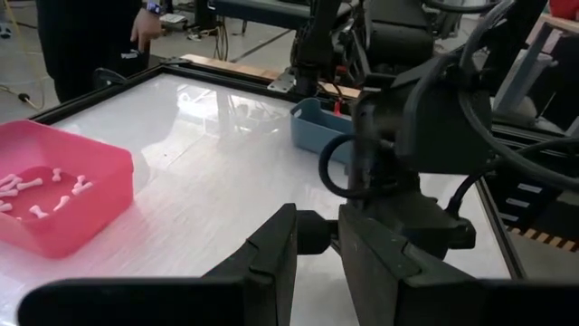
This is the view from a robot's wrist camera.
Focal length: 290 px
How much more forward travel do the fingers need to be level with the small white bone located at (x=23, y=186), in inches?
The approach-axis offset between the TCP and the small white bone located at (x=23, y=186) is 9.2 inches.
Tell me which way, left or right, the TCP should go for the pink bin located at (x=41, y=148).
Relative to my fingers, the pink bin located at (x=41, y=148) is on my left.
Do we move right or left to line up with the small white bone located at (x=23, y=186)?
The lateral correction needed for the small white bone located at (x=23, y=186) is to the left.
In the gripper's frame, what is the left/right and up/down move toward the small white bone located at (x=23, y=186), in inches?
To center the small white bone located at (x=23, y=186) on the tool axis, the gripper moves 13.7 inches to the left and 3.6 inches down.
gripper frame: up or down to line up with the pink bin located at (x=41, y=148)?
To aim directly at the pink bin located at (x=41, y=148), the end effector must shift, in its own frame, down.
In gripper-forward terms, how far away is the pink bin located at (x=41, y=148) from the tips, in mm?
The pink bin located at (x=41, y=148) lies ahead of the gripper tips, along the gripper axis, by 277 millimetres.
